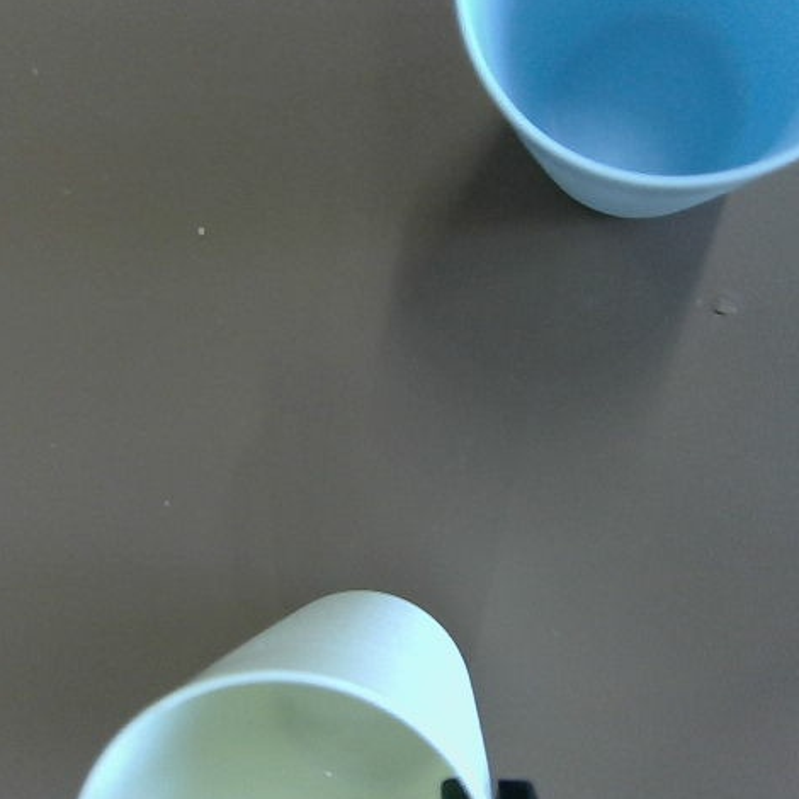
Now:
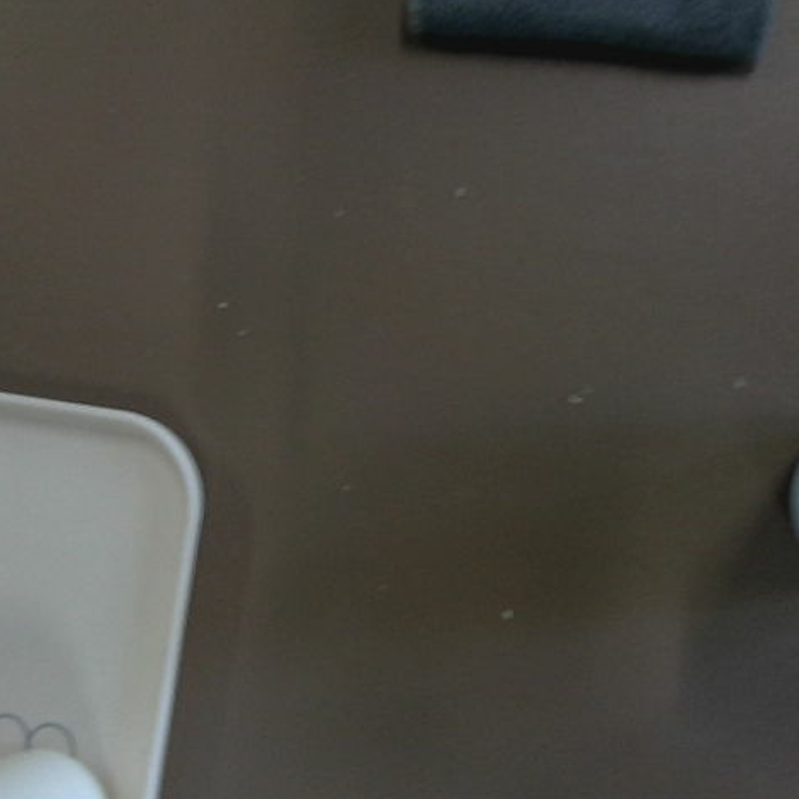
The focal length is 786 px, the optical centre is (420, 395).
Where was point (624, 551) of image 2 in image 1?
[341, 158]
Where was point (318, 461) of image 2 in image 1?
[11, 37]
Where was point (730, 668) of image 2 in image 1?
[445, 305]
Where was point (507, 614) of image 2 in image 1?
[201, 231]
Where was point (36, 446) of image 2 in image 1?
out of view
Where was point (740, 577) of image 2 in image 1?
[470, 195]
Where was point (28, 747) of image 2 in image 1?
out of view
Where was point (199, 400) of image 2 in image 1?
out of view
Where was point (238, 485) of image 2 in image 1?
out of view
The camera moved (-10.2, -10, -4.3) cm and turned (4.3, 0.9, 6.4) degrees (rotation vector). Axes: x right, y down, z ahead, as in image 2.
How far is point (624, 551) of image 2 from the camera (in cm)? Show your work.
Same point in image 1: (341, 158)
Lens distortion: small
Without the rotation = (341, 158) rotated by (-4.3, -0.9, -6.4) degrees = (308, 231)
Disparity in y = 231 - 551 = -320 px
Pixels from centre = 231 - 395 = -164 px
Depth = (focal length * move down - pixels from centre * move ahead) / disparity = (786 * (-10) - (-164) * (-4.3)) / (-320) = (-7860 - 705.2) / (-320) = -8565.2 / (-320) = 26.8 cm
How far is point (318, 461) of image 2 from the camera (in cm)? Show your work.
Same point in image 1: (11, 37)
Lens distortion: small
Without the rotation = (11, 37) rotated by (-4.3, -0.9, -6.4) degrees = (-26, 150)
Disparity in x = -26 - 318 = -344 px
Pixels from centre = -26 - 420 = -446 px
Depth = (focal length * move right - pixels from centre * move ahead) / disparity = (786 * (-10.2) - (-446) * (-4.3)) / (-344) = (-8017.2 - 1917.8) / (-344) = -9935 / (-344) = 28.9 cm
